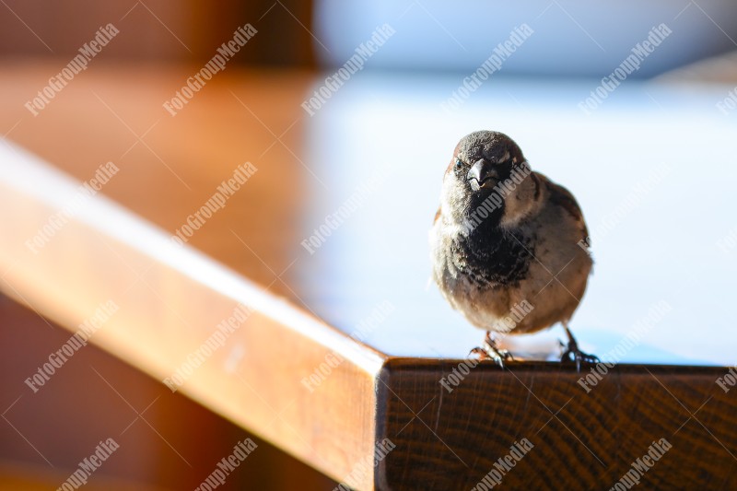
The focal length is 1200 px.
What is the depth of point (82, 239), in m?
0.503
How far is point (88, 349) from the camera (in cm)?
51.0
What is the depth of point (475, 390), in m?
0.361
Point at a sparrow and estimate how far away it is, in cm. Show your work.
Position in the image: (508, 245)
Opposite edges: (473, 133), (579, 370)
Span in the image = sqrt((579 - 473)**2 + (370 - 133)**2) = 260 px
Actual span ~ 11.5 cm
Depth = focal length * actual span / span in the image = 1200 * 11.5 / 260 = 53.1 cm
